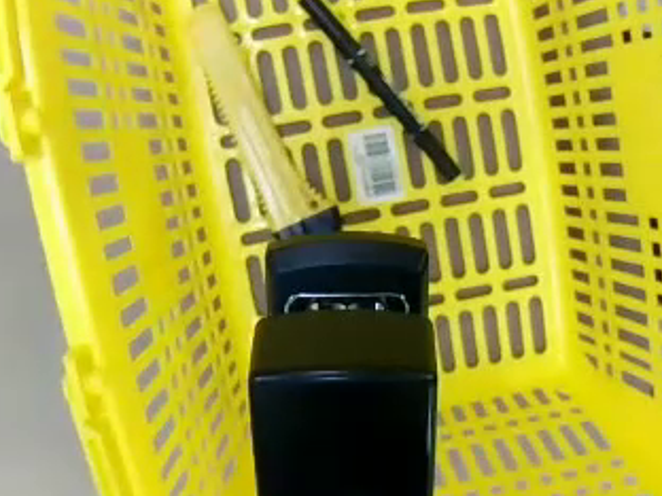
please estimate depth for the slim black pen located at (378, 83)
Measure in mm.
Roughly 336 millimeters
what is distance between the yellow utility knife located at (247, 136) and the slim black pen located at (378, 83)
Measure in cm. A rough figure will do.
Roughly 6 centimeters
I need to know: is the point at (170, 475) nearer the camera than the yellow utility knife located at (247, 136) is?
Yes
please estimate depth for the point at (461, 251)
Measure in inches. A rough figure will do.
Roughly 14 inches
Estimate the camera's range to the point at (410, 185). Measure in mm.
Roughly 348 millimeters
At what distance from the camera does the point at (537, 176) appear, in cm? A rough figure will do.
Roughly 35 centimeters
